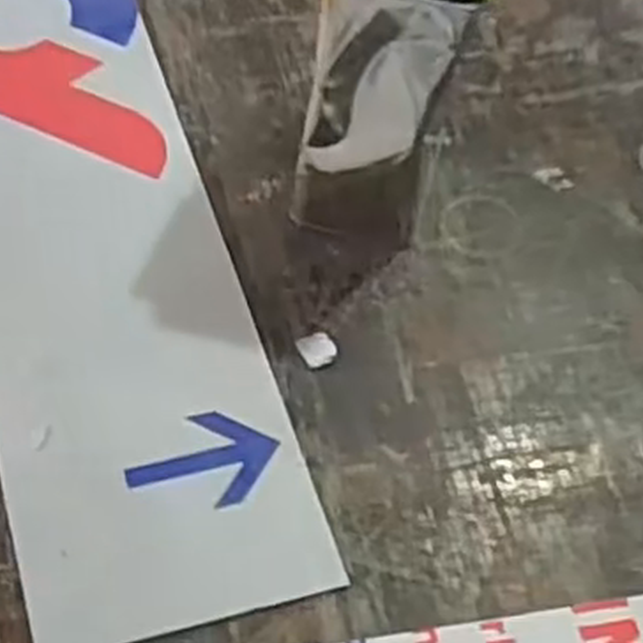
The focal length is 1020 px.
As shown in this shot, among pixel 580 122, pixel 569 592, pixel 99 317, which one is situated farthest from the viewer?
pixel 580 122

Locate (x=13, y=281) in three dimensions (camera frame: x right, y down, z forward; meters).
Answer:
(-0.243, -0.031, 0.801)

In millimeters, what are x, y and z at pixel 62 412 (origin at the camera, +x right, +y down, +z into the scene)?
(-190, 66, 737)

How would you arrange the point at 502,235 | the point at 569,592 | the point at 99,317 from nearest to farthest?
1. the point at 569,592
2. the point at 99,317
3. the point at 502,235

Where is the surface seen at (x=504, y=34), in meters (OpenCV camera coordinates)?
(0.170, -0.268, 1.045)

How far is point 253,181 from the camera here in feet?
2.951

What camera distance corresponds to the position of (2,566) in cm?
66.4

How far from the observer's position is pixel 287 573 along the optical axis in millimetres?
683

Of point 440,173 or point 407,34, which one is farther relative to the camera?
point 440,173

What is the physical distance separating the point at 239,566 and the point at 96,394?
17.2cm

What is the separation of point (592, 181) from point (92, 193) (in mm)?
430

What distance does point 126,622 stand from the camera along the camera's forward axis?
0.647m

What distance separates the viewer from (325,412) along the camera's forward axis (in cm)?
76.4

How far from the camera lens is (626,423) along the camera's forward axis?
78.3cm

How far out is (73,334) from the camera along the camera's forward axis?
0.775m

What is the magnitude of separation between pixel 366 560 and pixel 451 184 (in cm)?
36.5

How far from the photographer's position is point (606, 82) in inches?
39.96

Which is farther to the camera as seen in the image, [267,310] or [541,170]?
[541,170]

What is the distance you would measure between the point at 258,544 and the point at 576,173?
0.457m

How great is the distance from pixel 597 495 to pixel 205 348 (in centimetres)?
30.6

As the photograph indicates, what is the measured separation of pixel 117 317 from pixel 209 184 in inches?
6.44

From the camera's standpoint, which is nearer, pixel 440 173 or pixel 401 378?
pixel 401 378

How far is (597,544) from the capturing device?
0.720 metres
